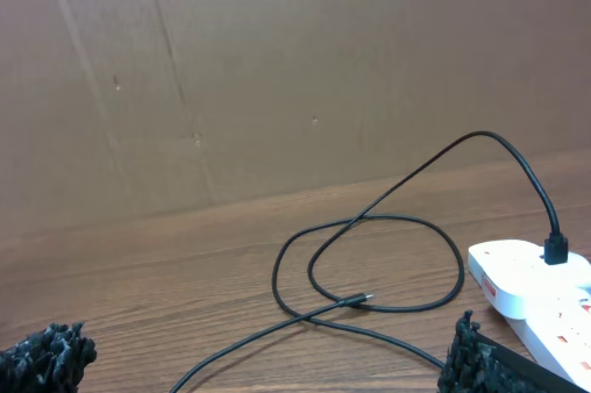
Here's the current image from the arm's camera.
The straight-line distance between the gripper tips and the black plug @ x=556, y=242 is 0.275 m.
